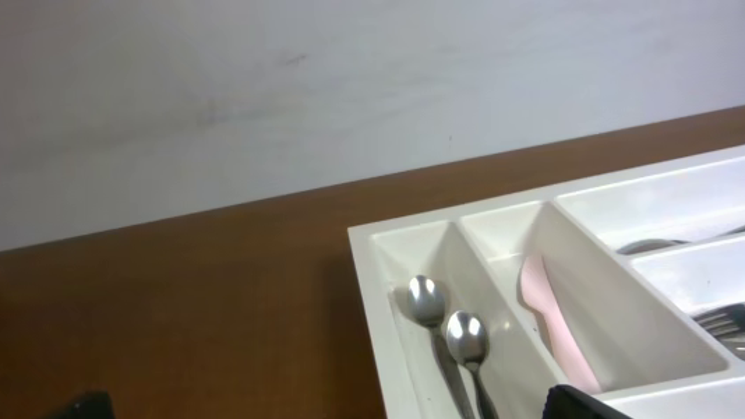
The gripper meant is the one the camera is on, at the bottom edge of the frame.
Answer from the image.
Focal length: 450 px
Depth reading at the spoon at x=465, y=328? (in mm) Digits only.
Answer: 310
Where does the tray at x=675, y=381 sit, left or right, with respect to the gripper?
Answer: right
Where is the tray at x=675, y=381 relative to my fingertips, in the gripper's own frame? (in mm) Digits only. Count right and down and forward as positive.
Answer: 171, 83, 101
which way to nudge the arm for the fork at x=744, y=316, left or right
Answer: right
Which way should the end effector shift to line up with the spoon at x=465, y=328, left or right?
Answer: right
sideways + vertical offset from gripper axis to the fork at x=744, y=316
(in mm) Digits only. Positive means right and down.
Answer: 267, 93
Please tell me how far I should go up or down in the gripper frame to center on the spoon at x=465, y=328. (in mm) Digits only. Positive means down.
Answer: 111
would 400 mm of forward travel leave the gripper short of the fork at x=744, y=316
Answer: No.
